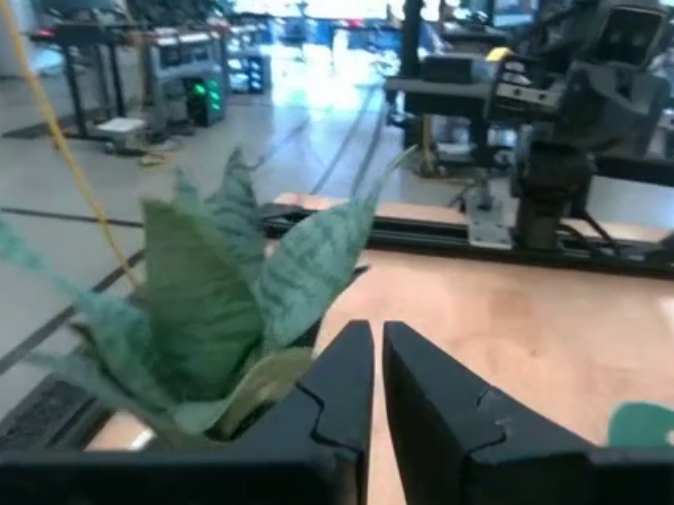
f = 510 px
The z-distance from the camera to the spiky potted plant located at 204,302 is 8 inches.
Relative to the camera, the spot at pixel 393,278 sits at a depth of 24 inches.
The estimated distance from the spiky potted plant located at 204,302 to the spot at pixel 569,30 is 17 inches.
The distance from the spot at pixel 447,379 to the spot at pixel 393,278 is 21 inches.
